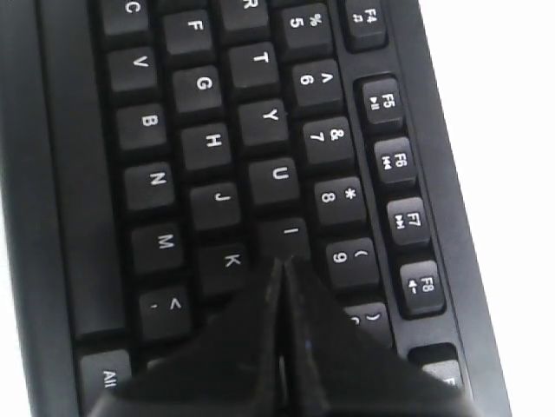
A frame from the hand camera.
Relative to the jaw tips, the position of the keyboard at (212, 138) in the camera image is higher.
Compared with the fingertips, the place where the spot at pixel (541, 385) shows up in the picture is lower.
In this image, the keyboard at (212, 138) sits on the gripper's left.
